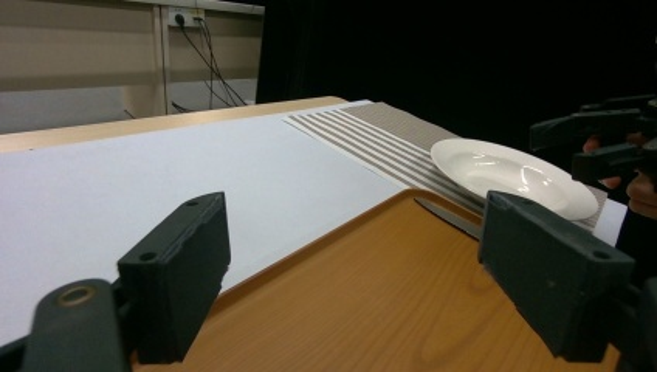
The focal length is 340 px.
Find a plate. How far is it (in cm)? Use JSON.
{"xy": [513, 174], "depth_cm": 49.0}
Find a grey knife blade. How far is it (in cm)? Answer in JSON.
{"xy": [451, 217], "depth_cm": 38.3}
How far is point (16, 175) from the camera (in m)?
0.315
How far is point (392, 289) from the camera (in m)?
0.275
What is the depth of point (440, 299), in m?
0.273
